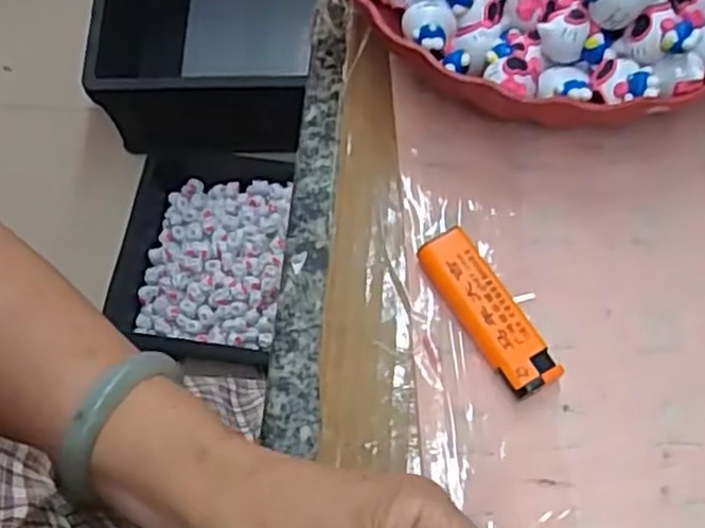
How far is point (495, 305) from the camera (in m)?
0.312
